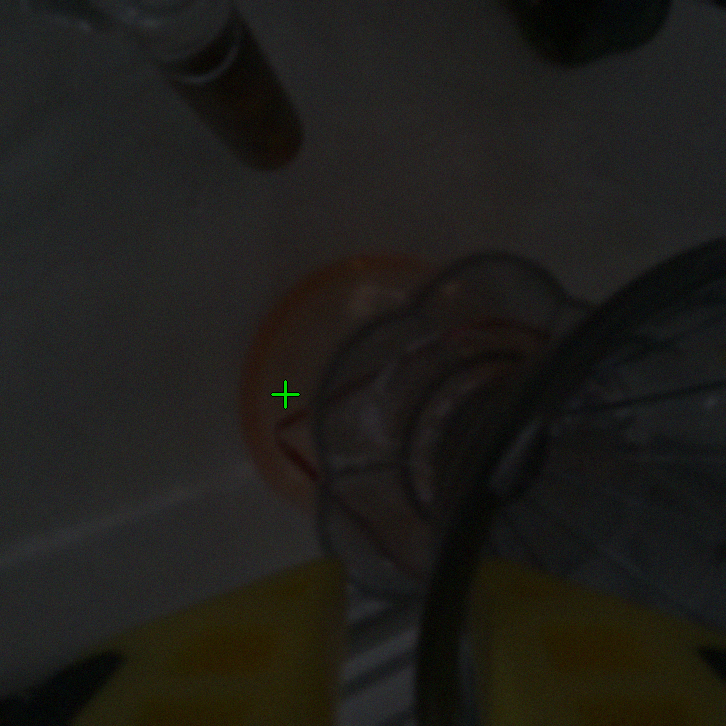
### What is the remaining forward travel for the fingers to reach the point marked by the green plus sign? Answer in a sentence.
Ignoring sideways offset, the point marked by the green plus sign is ahead of the fingertips along the gripper's axis by 126 millimetres.

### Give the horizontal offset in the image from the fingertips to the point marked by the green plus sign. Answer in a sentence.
The lateral offset of the point marked by the green plus sign from the gripper fingertips is 44 millimetres left.

